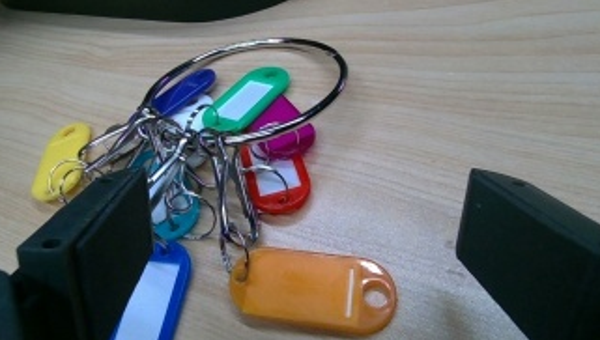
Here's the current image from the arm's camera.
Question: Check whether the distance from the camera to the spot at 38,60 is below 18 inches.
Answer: yes

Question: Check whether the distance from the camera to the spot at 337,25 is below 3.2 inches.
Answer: no

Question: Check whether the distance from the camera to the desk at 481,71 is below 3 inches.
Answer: no

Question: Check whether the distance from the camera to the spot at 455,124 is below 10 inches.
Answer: yes

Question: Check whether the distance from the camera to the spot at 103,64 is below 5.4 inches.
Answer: no

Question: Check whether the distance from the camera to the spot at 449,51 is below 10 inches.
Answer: yes

